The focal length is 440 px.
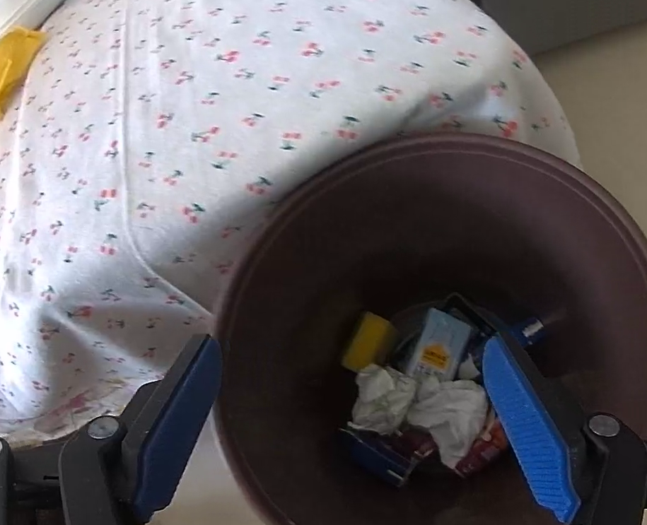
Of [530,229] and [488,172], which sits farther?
[530,229]

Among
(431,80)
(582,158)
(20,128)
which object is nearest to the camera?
(431,80)

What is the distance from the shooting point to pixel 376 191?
26.8cm

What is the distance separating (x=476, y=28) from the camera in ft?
0.776

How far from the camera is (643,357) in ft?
0.626

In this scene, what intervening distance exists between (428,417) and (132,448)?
13.89 inches

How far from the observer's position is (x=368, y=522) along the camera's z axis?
238 mm

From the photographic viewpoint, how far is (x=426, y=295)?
431 millimetres

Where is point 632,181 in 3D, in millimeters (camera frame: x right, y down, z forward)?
(406, -100, 463)

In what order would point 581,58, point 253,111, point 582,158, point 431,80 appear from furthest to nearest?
point 581,58
point 582,158
point 253,111
point 431,80

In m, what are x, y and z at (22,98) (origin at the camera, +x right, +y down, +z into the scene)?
(-0.325, -0.164, 0.358)

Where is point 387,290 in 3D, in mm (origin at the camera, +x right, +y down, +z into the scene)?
(58, 26, 400)

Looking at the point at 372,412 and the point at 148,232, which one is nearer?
the point at 148,232

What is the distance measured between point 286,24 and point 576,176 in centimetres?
22.2

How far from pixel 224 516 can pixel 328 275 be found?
0.368 m

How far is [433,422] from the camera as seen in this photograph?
0.376 meters

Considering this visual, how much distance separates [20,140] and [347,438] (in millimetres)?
391

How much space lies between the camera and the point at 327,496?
0.828 feet

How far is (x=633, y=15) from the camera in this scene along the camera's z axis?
478 mm

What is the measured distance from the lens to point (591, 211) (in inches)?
8.36

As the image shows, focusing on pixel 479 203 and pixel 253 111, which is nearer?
pixel 253 111

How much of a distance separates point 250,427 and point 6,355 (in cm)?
20.8

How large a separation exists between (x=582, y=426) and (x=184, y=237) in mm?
213
